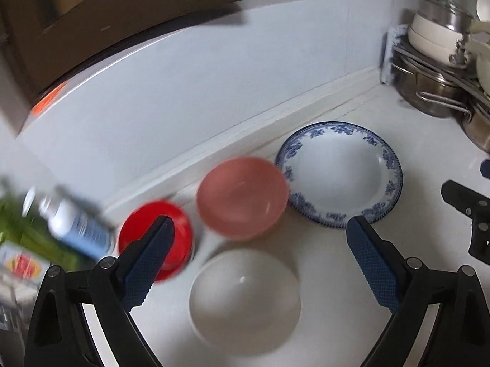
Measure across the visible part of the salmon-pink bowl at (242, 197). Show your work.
True span ≈ 12.2 cm
Edge pixels: (211, 228), (274, 165)
Apparent span = √((274 − 211)² + (228 − 165)²) = 89 px
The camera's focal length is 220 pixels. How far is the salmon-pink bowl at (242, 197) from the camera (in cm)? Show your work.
Distance = focal length × true span / apparent span = 220 × 12.2 / 89 = 30.2 cm
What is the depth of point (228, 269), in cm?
23.2
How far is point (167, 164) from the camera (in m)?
0.330
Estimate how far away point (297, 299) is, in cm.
19.8
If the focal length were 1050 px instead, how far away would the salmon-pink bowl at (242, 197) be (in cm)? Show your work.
Distance = focal length × true span / apparent span = 1050 × 12.2 / 89 = 143.9 cm
